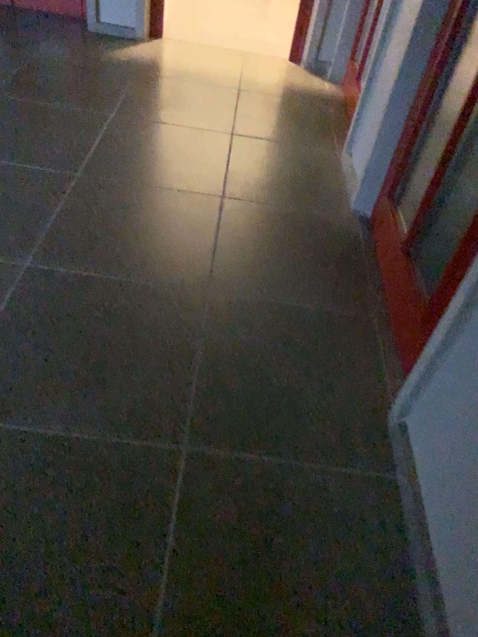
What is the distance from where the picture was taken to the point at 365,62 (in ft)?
8.99

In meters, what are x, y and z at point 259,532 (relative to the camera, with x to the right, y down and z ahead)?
(0.05, 0.56, 1.34)

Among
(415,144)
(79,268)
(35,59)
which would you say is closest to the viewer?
(79,268)

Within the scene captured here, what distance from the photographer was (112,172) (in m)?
2.56

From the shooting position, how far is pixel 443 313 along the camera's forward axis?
1.49 metres

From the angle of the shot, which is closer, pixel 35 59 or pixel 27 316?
pixel 27 316

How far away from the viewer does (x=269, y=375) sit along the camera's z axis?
1734mm

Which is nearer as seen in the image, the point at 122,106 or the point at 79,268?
the point at 79,268

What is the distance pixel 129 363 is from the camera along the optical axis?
1.68m

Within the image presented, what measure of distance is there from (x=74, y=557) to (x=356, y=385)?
992 mm

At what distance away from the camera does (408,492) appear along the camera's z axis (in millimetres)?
1462

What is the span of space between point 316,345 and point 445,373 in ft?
1.85

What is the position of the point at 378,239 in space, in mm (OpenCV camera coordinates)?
(588, -305, 2211)

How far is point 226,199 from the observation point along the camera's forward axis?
251 centimetres

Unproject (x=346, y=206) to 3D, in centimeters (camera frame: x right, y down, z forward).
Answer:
(53, -52, 262)

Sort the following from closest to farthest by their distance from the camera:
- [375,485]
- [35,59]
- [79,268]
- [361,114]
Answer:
[375,485] → [79,268] → [361,114] → [35,59]

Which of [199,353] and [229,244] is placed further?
[229,244]

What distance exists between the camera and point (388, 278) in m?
2.07

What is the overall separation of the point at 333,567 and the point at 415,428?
0.44 m

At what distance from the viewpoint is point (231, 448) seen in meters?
1.51

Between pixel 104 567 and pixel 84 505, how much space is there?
0.54ft

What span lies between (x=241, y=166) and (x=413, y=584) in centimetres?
210

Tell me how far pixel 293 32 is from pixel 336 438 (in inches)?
155
